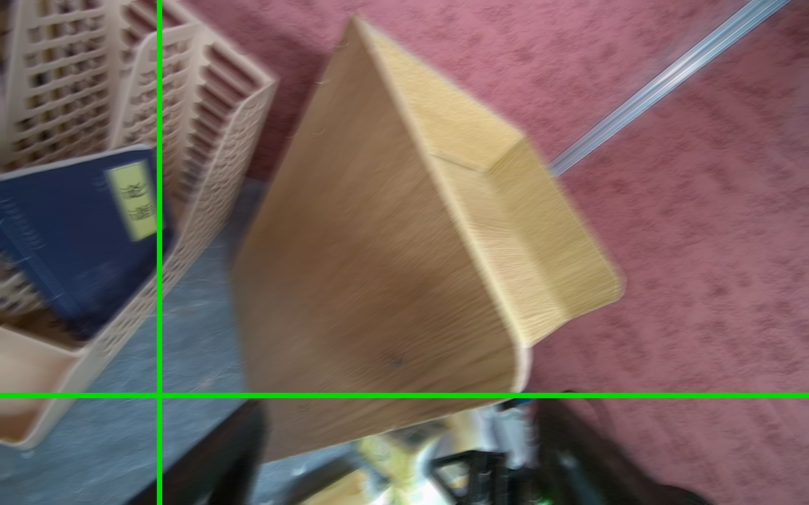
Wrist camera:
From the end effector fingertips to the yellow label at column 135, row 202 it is 0.381 metres.
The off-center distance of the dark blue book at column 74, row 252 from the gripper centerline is 0.326 metres left.
